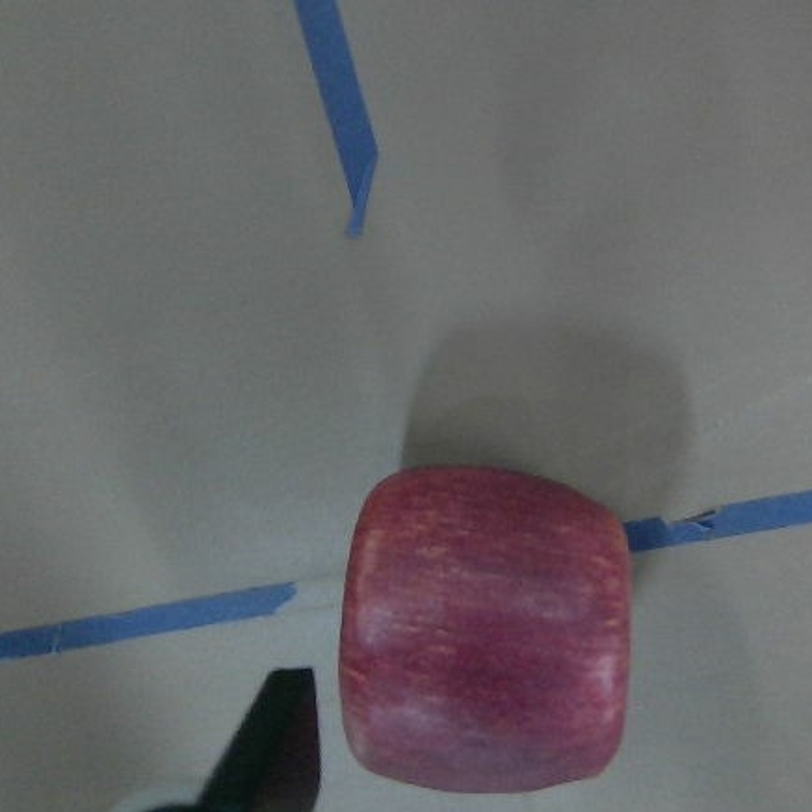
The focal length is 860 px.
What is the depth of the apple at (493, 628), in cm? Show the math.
Physical size ≈ 6.4 cm
Edge pixels: (342, 628), (628, 628)
Size in pixels = 628 - 342 = 286 px
Depth = focal length * physical size / size in pixels = 860 * 6.4 / 286 = 19.2 cm
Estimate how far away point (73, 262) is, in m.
0.23
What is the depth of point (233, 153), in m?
0.22
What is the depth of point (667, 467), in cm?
23.3
